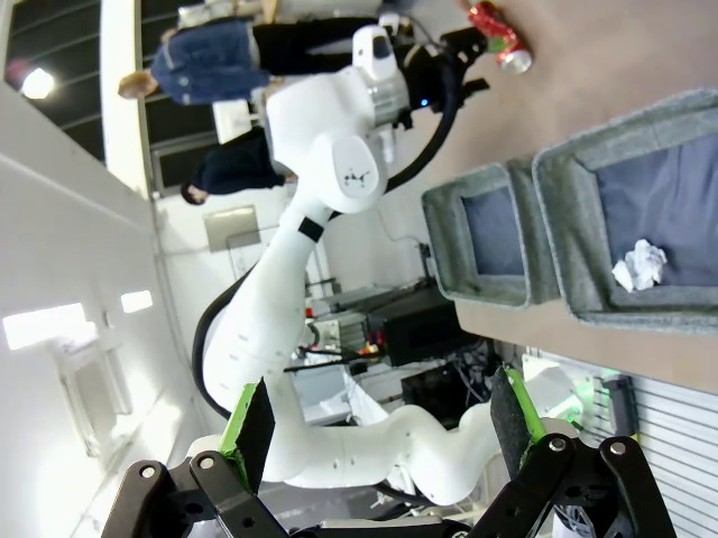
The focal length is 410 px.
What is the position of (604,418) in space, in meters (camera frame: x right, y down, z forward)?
(0.494, 0.277, 0.687)

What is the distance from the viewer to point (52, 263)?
7.336 feet

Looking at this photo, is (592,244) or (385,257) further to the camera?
(385,257)

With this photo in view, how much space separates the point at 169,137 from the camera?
19.171 ft

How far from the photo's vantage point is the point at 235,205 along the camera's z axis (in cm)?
609.3

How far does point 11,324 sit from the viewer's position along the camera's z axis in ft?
5.205

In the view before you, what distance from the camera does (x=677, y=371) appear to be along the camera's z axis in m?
0.391

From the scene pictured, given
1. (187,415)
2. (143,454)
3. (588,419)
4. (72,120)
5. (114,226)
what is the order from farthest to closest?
(72,120) > (187,415) > (114,226) > (143,454) > (588,419)

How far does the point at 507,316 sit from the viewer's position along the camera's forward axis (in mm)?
749

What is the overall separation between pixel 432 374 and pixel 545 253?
2.510 m

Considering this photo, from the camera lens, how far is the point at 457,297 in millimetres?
779

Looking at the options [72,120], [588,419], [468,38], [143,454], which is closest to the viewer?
[468,38]

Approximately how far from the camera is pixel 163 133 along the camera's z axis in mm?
5807

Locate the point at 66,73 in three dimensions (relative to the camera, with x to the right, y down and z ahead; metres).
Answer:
(-4.762, -3.398, 4.931)

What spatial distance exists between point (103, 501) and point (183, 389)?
3.096 m

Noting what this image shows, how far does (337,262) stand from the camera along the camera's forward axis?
19.363 ft

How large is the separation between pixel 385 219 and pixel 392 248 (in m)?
0.271

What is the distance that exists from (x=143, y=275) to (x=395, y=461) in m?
4.669

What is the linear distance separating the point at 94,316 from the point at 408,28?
317.0cm

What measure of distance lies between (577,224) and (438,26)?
7.258 ft

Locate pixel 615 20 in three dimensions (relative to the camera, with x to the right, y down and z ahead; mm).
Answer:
(305, -306, 345)

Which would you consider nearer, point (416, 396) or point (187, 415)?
point (416, 396)
